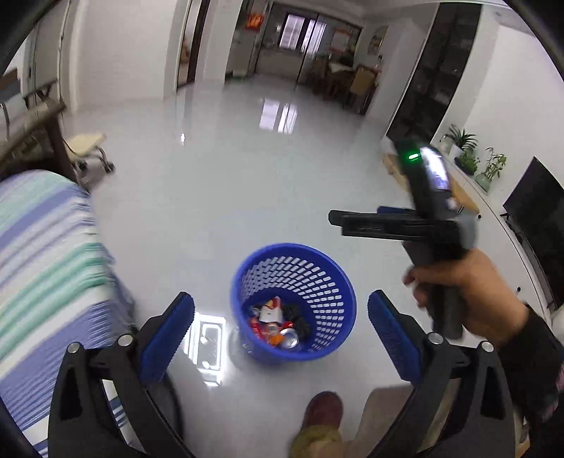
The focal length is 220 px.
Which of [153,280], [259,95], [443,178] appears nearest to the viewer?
[443,178]

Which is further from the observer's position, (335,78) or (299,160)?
(335,78)

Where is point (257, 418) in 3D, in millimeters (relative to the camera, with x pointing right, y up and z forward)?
(-61, -465, 400)

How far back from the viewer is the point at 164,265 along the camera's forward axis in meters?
0.62

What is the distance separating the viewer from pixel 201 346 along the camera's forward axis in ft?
1.63

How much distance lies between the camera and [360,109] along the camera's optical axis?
3053 mm

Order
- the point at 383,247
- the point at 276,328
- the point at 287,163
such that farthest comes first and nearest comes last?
the point at 287,163 → the point at 383,247 → the point at 276,328

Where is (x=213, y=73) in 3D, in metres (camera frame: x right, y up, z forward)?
(-1.058, 2.507, 2.517)

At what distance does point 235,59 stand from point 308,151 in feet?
10.30

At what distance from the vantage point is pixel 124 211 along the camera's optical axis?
710mm

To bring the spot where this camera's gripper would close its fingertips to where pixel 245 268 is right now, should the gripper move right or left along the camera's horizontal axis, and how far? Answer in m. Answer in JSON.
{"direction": "left", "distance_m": 0.068}

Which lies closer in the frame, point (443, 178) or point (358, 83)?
point (443, 178)

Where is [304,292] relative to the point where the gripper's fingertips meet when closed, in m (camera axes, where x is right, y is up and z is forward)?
(0.061, -0.115, 0.430)

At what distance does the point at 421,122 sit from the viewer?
1.66 m

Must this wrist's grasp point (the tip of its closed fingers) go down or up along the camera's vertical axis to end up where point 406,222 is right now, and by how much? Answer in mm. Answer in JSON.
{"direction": "up", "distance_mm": 48}

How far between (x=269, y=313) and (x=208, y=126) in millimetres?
1422

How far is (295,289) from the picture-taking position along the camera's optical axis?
0.57 m

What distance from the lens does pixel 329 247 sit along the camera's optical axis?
0.86 m

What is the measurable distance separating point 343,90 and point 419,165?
147.47 inches

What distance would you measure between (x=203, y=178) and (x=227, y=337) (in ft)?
2.40

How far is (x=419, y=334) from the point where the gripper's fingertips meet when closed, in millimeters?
84

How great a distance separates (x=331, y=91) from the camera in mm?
3023

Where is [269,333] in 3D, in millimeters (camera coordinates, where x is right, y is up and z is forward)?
(-32, -247, 506)

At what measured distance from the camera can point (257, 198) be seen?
957 mm

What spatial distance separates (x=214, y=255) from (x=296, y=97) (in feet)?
10.15

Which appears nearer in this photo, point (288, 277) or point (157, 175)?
point (288, 277)

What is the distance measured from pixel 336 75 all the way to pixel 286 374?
387.4 cm
